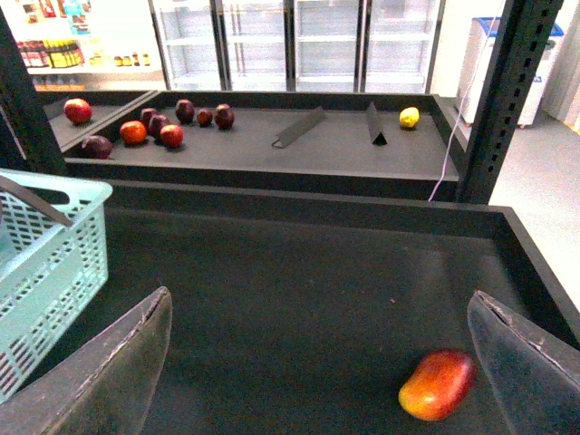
black post pixel: (507, 90)
line length the point at (218, 404) to the point at (257, 399): 5.3 cm
the point at (416, 100) distance from lens: 142.1 cm
d(the lemon near (410, 117), the point at (52, 304)): 119.9 cm
